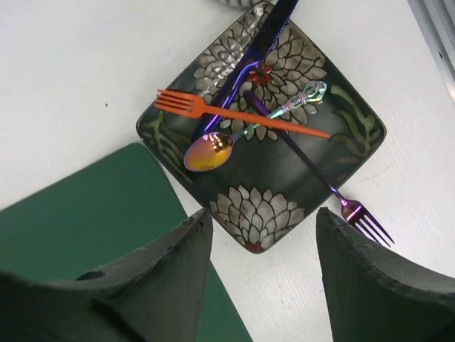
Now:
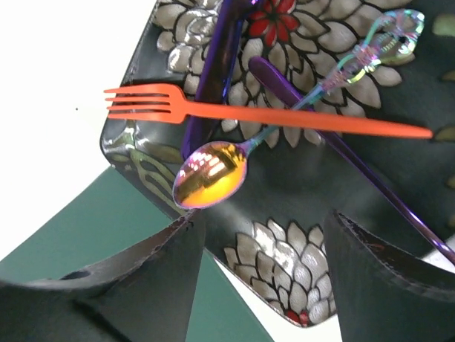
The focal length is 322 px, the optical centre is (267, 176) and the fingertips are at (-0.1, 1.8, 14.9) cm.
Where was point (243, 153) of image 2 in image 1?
[232, 140]
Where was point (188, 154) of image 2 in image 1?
[197, 137]
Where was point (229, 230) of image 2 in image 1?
[213, 190]
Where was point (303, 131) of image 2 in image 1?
[267, 132]
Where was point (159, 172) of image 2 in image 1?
[171, 148]
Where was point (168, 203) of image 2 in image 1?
[175, 168]
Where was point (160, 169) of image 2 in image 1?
[172, 147]
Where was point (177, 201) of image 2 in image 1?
[186, 163]
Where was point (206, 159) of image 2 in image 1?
[209, 141]
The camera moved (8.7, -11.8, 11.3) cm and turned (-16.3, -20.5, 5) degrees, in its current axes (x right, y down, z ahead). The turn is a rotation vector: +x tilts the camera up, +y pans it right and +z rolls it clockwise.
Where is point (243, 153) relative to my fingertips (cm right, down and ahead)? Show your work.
Same point in image 1: (232, 140)
Lens distortion: small
With the camera's turn undone = (232, 140) rotated by (16.3, 20.5, -5) degrees = (344, 37)
Parallax in y = 37 - 153 = -116 px
Pixels from centre = 37 - 176 = -139 px
Depth = (focal length * move down - pixels from centre * move ahead) / parallax = (322 * (-11.8) - (-139) * 11.3) / (-116) = (-3799.6 - (-1570.7)) / (-116) = -2228.9 / (-116) = 19.2 cm
Right of the camera = (x - centre x) * depth / focal length = (243 - 267) * 19.2 / 322 = -1.4 cm
Down from the camera = (y - centre y) * depth / focal length = (153 - 176) * 19.2 / 322 = -1.4 cm
From the fingertips = (right, down, depth) - fingertips = (-1.4, -1.4, 19.2) - (-0.1, 1.8, 14.9) = (-1.3, -3.2, 4.3) cm
Between the fingers? no
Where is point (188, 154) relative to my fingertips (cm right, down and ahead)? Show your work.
Same point in image 1: (197, 137)
Lens distortion: small
With the camera's turn undone = (197, 137) rotated by (16.3, 20.5, -5) degrees = (306, 40)
Parallax in x = 306 - 188 = 118 px
Pixels from centre = 306 - 267 = 39 px
Depth = (focal length * move right - pixels from centre * move ahead) / parallax = (322 * 8.7 - 39 * 11.3) / 118 = (2801.4 - 440.7) / 118 = 2360.7 / 118 = 20.0 cm
Right of the camera = (x - centre x) * depth / focal length = (188 - 267) * 20.0 / 322 = -4.9 cm
Down from the camera = (y - centre y) * depth / focal length = (154 - 176) * 20.0 / 322 = -1.4 cm
From the fingertips = (right, down, depth) - fingertips = (-4.9, -1.4, 20.0) - (-0.1, 1.8, 14.9) = (-4.8, -3.2, 5.1) cm
Between the fingers? no
